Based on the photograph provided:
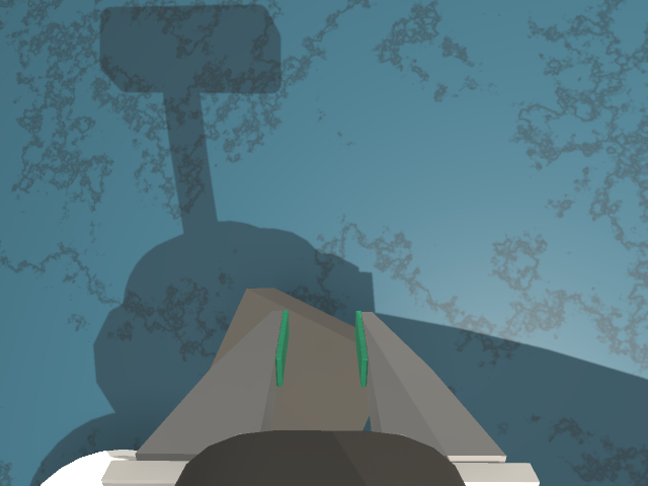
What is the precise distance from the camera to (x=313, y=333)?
0.644 feet

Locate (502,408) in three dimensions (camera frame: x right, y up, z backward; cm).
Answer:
(9.4, -8.7, -22.2)

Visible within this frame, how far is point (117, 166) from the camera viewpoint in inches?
10.81

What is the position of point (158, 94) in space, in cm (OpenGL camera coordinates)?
(-10.7, 9.6, -27.4)

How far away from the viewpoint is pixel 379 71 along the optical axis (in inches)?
9.87

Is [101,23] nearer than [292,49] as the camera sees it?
No

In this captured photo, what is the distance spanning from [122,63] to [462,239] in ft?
0.806

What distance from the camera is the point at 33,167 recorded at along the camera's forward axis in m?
0.285

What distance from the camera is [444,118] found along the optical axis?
0.242m

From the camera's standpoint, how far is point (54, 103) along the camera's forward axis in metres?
0.287

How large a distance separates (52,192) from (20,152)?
39 millimetres

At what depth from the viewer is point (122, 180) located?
0.273m

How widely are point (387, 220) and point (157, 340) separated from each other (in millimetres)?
157

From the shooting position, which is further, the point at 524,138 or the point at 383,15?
the point at 383,15

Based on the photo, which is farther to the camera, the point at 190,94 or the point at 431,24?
the point at 190,94

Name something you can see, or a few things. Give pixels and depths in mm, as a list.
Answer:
- block (310,363): 195 mm

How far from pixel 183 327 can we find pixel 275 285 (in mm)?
63

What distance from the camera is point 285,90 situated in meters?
0.260
